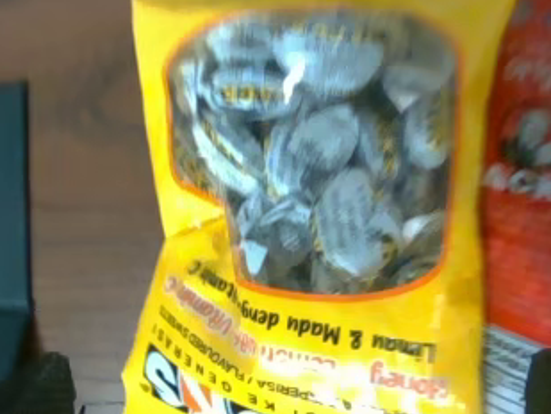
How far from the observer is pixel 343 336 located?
0.453ft

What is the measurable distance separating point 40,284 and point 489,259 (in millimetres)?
150

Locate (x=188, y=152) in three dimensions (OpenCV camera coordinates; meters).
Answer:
(-0.023, -0.015, 0.157)

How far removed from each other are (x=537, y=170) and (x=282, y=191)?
0.06 m

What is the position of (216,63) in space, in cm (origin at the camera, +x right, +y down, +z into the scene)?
(-1.5, -3.7, 14.8)

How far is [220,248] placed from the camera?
153 mm

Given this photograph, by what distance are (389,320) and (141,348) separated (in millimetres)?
78

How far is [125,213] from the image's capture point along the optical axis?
0.644 ft

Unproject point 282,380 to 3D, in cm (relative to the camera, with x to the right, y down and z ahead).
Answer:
(0.2, 4.3, 14.4)

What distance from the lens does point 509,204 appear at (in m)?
0.14

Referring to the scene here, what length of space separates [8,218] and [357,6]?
0.465 ft

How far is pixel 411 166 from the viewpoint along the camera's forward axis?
136 mm

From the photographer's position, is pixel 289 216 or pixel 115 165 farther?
pixel 115 165

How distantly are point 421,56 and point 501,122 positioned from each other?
2.7cm

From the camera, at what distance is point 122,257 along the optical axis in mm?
197

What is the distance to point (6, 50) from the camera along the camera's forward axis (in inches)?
8.05

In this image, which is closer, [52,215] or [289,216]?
[289,216]

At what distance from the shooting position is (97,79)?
7.74 inches

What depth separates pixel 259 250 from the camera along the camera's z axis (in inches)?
5.74

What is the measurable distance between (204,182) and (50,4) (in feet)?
0.32

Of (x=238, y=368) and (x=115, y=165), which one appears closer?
(x=238, y=368)
